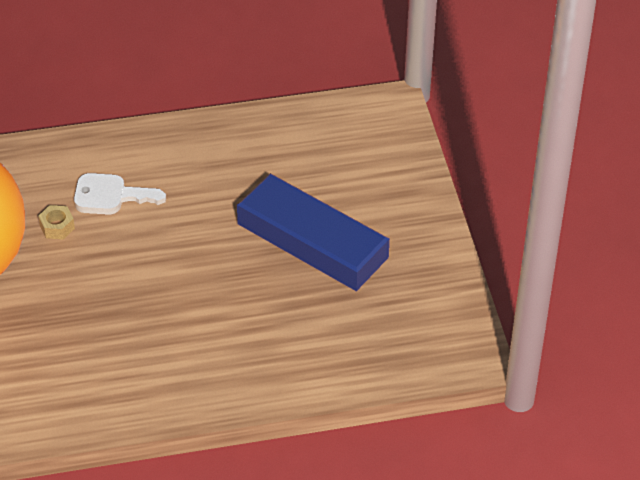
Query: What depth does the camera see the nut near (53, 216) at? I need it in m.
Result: 0.818m.
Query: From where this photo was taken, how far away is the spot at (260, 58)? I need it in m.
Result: 0.903m.
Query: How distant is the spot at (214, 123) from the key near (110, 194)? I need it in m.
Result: 0.063m.
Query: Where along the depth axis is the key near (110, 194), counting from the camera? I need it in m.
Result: 0.825m.
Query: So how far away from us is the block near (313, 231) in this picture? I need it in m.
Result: 0.798m.
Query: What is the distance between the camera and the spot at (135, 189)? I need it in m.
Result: 0.828m.
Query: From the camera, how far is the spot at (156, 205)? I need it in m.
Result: 0.827m.
